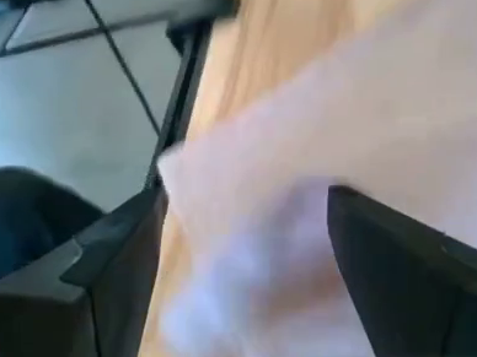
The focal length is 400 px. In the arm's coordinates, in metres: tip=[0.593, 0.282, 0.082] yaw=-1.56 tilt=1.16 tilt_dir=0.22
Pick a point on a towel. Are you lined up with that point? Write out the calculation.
Towel: pixel (407, 80)
Going straight down, the gripper lands at: (311, 297)
Offset right in the image: about 0.064 m
Offset up in the image: about 0.089 m
Image right, in the arm's axes = (cos(yaw), sin(yaw)) = (cos(-1.56), sin(-1.56)) = (0.011, -1.000)
Image up, in the arm's axes = (-sin(yaw), cos(yaw)) = (1.000, 0.011)
Move = offset right * image right + offset up * image up = 0.064 * (0.011, -1.000) + 0.089 * (1.000, 0.011) = (0.090, -0.063) m
New position = tip + move = (0.593, 0.282) + (0.090, -0.063) = (0.683, 0.219) m
Length of the move = sqrt(0.090^2 + (-0.063)^2) = 0.110 m
Lined up (within 0.02 m)? 0.110 >= 0.02, so no
